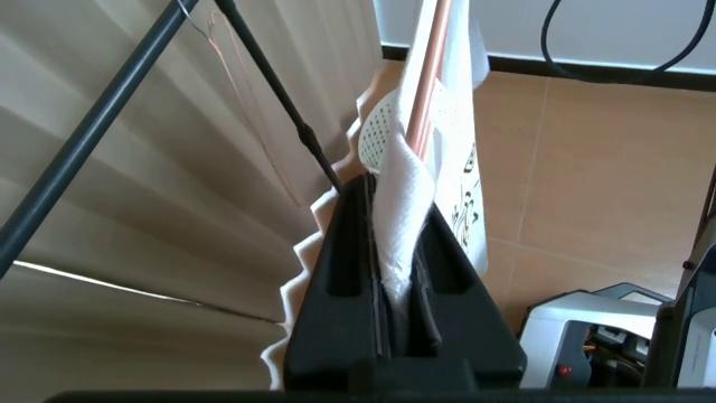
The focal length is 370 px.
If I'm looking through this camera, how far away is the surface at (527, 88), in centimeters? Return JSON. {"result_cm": 162.0}
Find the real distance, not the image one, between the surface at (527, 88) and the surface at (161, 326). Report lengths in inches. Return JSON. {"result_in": 64.8}
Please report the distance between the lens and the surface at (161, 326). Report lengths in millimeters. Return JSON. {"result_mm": 859}
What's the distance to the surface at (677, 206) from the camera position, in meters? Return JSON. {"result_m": 1.287}
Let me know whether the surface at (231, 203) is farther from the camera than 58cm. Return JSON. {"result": true}
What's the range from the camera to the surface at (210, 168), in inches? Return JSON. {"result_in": 37.3}
